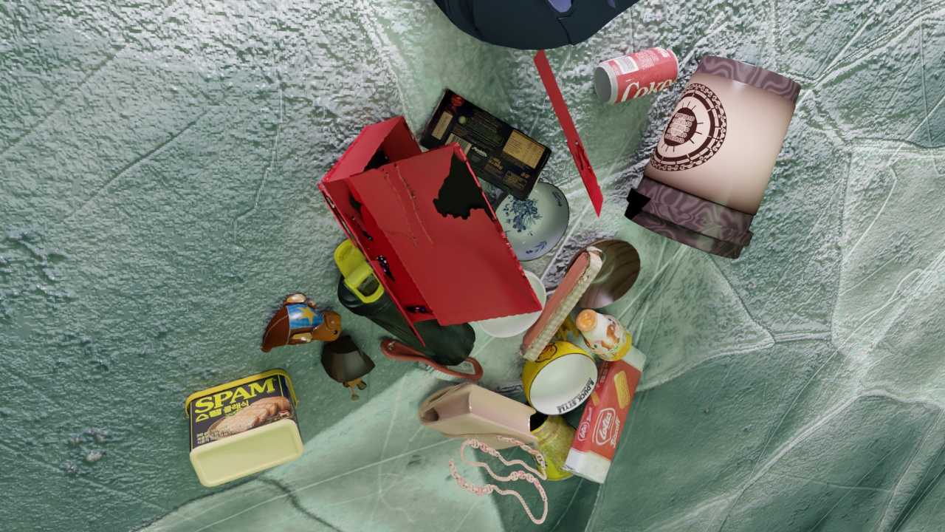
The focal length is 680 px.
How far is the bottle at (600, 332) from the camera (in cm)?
103.7
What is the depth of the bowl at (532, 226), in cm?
89.9
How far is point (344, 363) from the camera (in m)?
0.886
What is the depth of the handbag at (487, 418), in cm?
98.4
